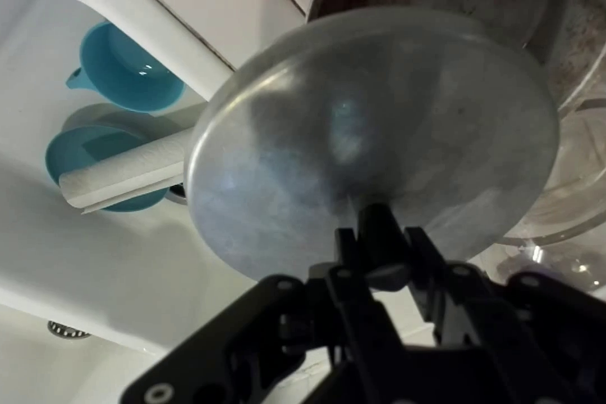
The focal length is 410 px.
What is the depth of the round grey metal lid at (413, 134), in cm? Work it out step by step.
True size ≈ 13.7 cm
Endpoints: (190, 160), (557, 118)
Apparent size = √((557 − 190)² + (160 − 118)²) = 369 px
Distance from the camera = focal length × true size / apparent size = 410 × 13.7 / 369 = 15.2 cm
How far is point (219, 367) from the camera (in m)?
0.088
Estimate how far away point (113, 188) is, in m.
0.485
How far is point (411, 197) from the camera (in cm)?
17.4
